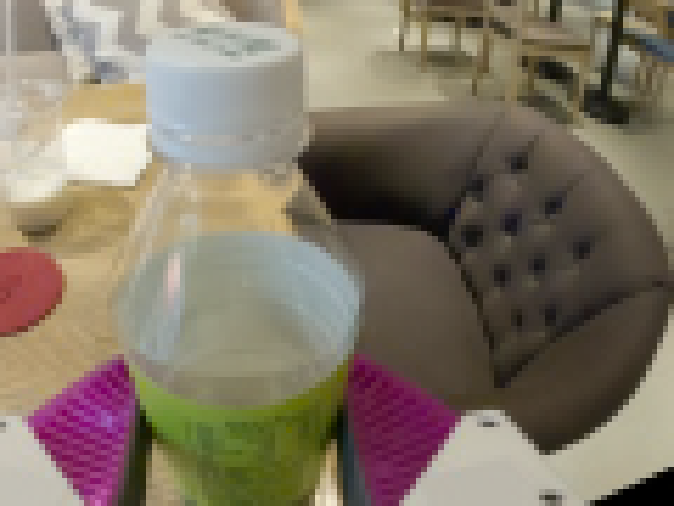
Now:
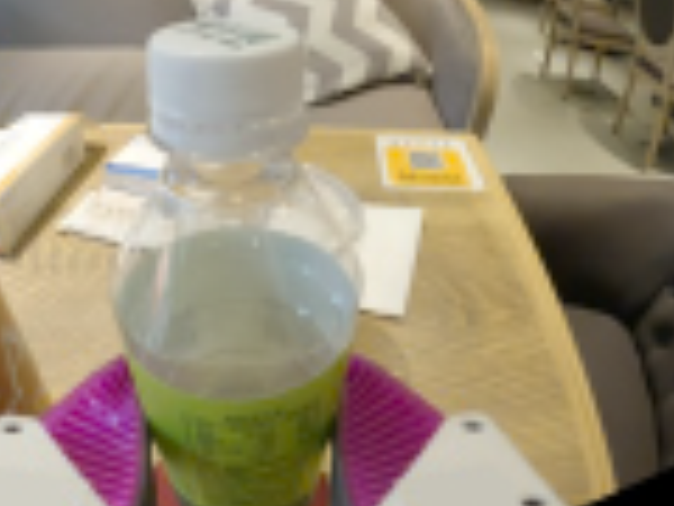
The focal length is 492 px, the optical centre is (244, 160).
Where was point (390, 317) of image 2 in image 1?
[128, 188]
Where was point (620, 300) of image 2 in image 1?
[424, 212]
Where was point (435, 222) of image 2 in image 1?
hidden
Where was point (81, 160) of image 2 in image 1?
out of view
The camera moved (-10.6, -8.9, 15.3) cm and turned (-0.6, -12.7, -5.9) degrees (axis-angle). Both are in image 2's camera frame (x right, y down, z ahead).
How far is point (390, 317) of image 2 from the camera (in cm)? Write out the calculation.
In image 1: (128, 188)
Lens distortion: too large to triangulate
Depth ~ 30.4 cm
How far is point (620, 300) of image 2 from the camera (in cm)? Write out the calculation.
In image 1: (424, 212)
Lens distortion: too large to triangulate
Depth ~ 53.3 cm
